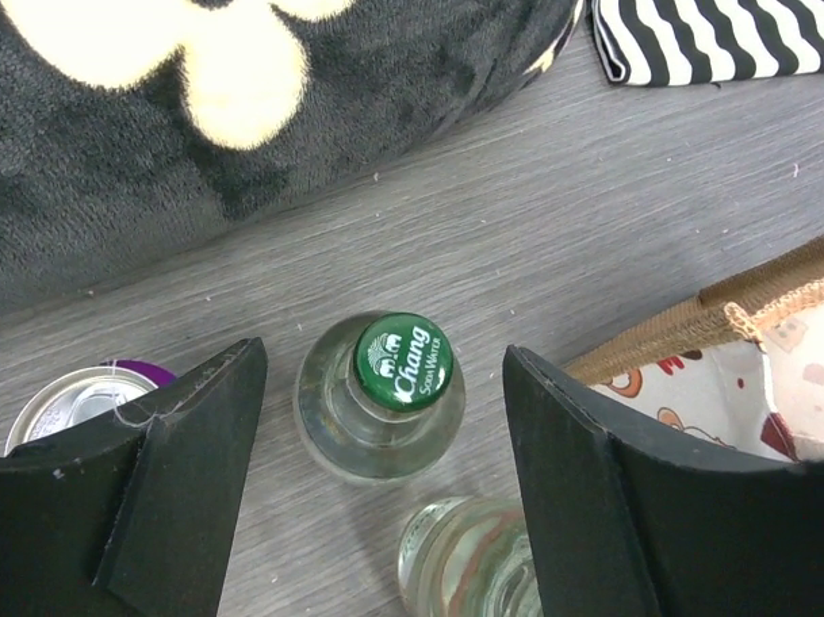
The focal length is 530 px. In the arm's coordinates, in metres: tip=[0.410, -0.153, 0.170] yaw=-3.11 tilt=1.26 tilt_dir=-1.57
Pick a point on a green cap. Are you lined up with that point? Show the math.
Green cap: at (402, 360)
Going straight down, the gripper lands at: (383, 354)
Gap right in the picture ≈ 0.004 m
Gap up in the picture ≈ -0.005 m
Picture right, in the arm's axes = (cos(yaw), sin(yaw)) = (cos(-3.11), sin(-3.11)) = (-1.000, -0.032)
Picture up, in the arm's axes = (-sin(yaw), cos(yaw)) = (0.032, -1.000)
Move = gap right · picture right + gap up · picture up = 0.004 · (-1.000, -0.032) + (-0.005) · (0.032, -1.000) = (-0.004, 0.005) m
Goal = tip + move = (0.410, -0.153) + (-0.004, 0.005) = (0.406, -0.148) m
Distance to move = √((-0.004)² + 0.005²) = 0.006 m
Lined up (within 0.02 m)? 0.006 < 0.02, so yes
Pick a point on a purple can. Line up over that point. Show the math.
Purple can: at (73, 401)
Going straight down, the gripper lands at: (383, 354)
Gap right in the picture ≈ -0.099 m
Gap up in the picture ≈ -0.009 m
Picture right, in the arm's axes = (cos(yaw), sin(yaw)) = (cos(-3.11), sin(-3.11)) = (-1.000, -0.032)
Picture up, in the arm's axes = (-sin(yaw), cos(yaw)) = (0.032, -1.000)
Move = gap right · picture right + gap up · picture up = -0.099 · (-1.000, -0.032) + (-0.009) · (0.032, -1.000) = (0.099, 0.012) m
Goal = tip + move = (0.410, -0.153) + (0.099, 0.012) = (0.509, -0.141) m
Distance to move = √(0.099² + 0.012²) = 0.100 m
Lined up before moving (within 0.02 m)? 0.100 ≥ 0.02, so no
